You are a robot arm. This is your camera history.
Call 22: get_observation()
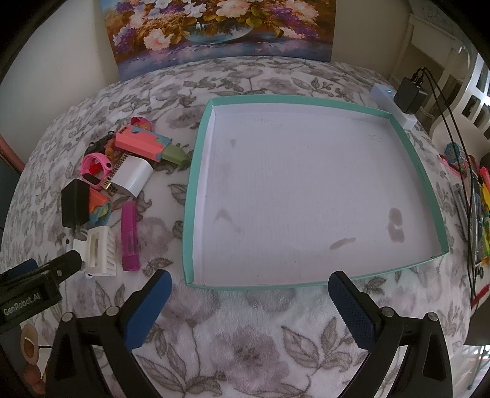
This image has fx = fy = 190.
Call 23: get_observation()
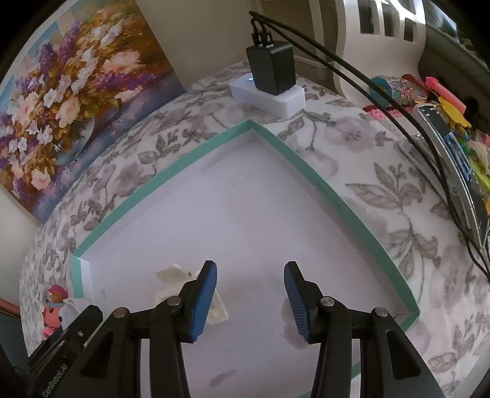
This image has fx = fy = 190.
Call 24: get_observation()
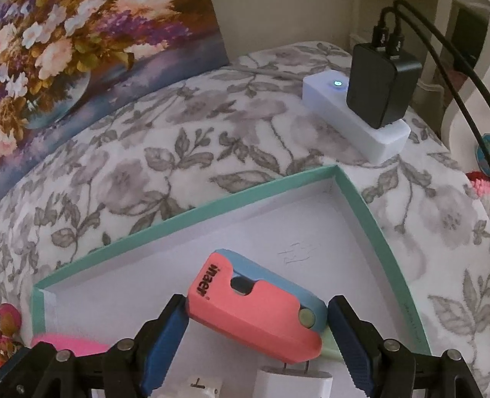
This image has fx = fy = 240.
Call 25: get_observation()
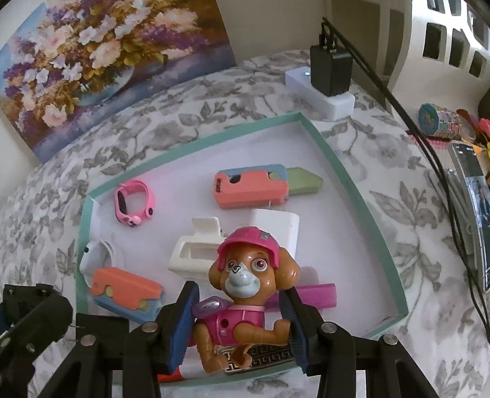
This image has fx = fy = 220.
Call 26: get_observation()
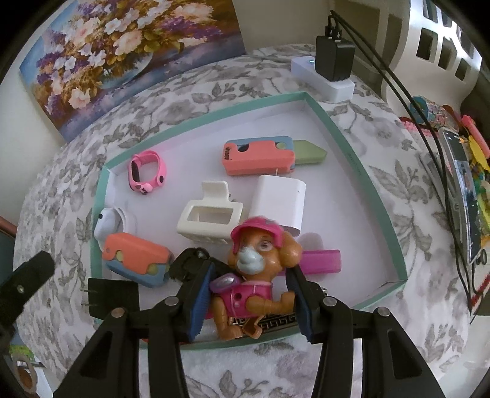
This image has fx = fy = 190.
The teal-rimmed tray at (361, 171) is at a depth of 5.8 inches.
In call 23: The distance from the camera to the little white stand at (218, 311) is 5.1 inches.
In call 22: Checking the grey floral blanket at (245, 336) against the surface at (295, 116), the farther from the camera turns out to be the surface at (295, 116).
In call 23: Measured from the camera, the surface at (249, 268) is 5.7 inches away.
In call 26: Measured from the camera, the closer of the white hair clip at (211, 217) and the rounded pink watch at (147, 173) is the white hair clip.
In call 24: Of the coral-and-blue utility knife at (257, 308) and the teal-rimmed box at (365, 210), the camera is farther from the teal-rimmed box.
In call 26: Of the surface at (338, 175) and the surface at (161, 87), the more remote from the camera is the surface at (161, 87).
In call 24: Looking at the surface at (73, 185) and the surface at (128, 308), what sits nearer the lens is the surface at (128, 308).
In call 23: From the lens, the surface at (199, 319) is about 2.8 inches away.
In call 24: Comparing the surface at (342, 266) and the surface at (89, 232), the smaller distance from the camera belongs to the surface at (342, 266).
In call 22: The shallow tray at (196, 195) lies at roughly 6.8 inches from the camera.
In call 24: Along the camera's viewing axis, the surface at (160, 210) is 7.7 inches out.
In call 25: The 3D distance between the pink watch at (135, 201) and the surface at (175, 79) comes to 11.9 inches.
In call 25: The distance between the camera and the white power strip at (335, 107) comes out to 9.8 inches.
